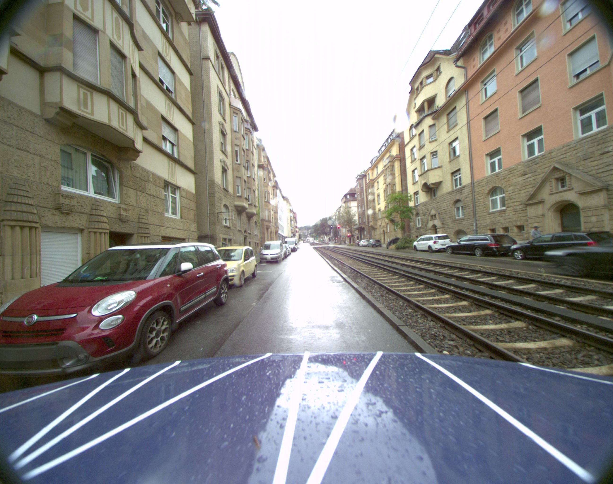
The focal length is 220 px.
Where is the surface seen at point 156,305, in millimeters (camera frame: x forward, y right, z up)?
(3141, -2208, -886)

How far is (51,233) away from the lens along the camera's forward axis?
5.91 m

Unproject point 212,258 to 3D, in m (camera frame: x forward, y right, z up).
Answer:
(5.64, -2.50, -0.36)

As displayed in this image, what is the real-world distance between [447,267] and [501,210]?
12673mm

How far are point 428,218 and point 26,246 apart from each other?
3258 centimetres

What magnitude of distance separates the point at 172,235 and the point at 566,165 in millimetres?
23247

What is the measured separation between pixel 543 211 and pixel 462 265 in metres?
9.69

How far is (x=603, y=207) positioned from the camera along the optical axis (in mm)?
11517

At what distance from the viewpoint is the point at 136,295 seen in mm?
2987

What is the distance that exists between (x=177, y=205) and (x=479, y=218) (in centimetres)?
2463

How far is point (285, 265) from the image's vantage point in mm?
16351

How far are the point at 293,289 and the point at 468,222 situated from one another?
21832 millimetres

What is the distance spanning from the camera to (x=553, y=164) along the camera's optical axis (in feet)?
44.8

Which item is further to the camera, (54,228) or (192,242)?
(192,242)

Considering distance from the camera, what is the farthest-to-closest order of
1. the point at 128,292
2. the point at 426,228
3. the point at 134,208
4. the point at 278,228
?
the point at 278,228 → the point at 426,228 → the point at 134,208 → the point at 128,292

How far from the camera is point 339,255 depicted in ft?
80.4

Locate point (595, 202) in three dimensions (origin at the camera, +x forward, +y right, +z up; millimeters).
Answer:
(11863, 15861, 2330)

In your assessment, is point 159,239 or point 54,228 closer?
point 54,228

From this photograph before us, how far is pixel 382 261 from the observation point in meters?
15.4

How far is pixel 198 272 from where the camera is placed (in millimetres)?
4485

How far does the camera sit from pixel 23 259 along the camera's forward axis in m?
5.04

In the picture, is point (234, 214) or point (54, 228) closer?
point (54, 228)

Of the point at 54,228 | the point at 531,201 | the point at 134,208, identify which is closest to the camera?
the point at 54,228
